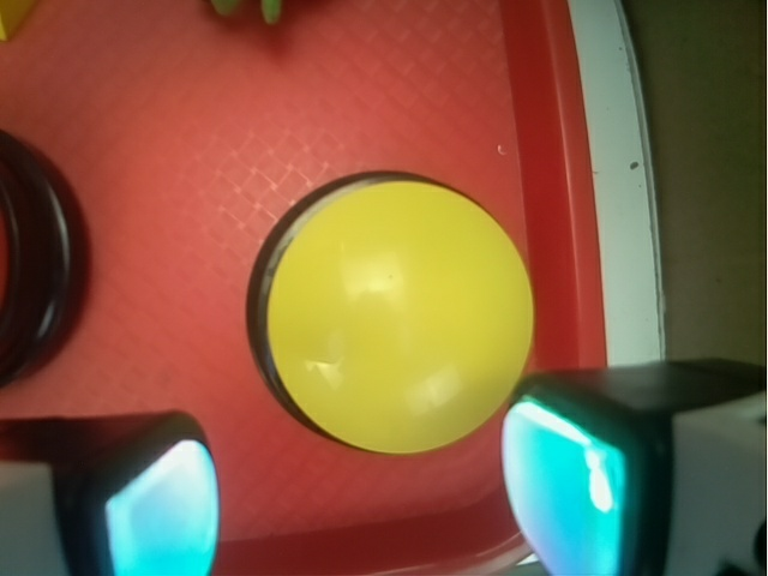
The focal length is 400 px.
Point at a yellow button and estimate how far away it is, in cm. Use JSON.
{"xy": [396, 315], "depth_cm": 10.2}
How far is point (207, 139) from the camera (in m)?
0.128
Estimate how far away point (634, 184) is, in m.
0.153
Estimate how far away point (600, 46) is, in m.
0.149
